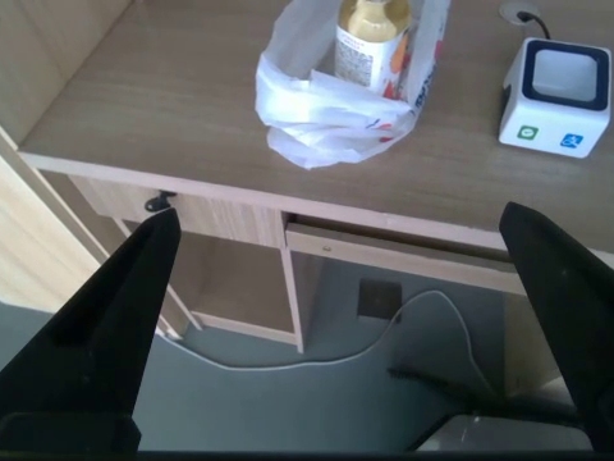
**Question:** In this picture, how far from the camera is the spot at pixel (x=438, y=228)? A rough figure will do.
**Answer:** Roughly 45 cm from the viewpoint.

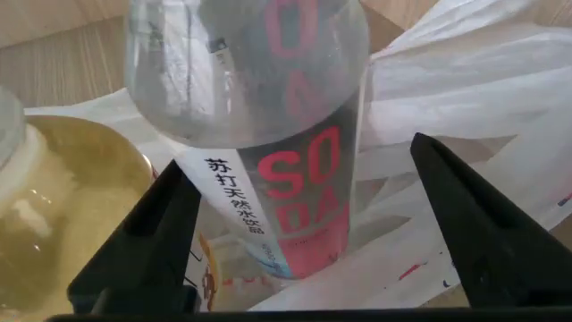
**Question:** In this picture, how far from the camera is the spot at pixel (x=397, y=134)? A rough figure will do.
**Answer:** Roughly 24 cm from the viewpoint.

